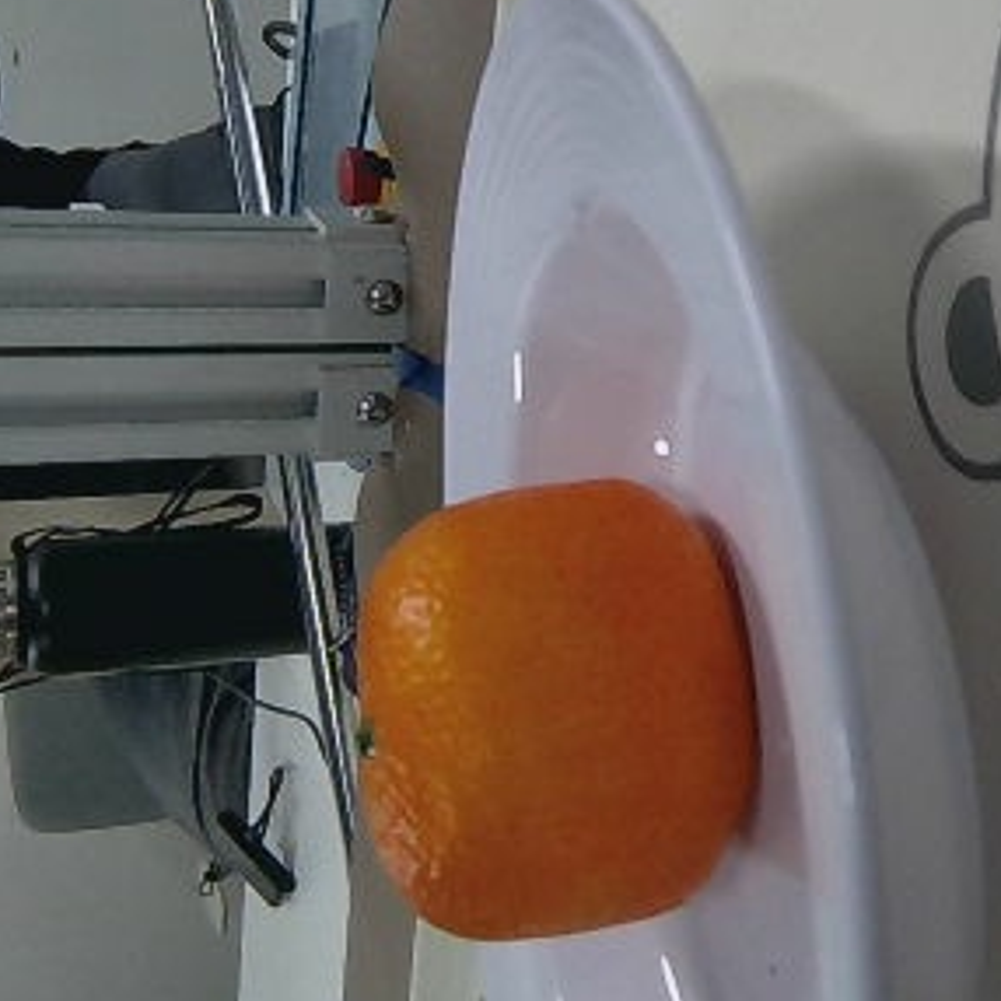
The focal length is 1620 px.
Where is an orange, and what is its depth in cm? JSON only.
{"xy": [558, 712], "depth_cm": 20.4}
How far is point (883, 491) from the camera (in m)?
0.181
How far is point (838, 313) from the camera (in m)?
0.240
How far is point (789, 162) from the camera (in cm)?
25.4
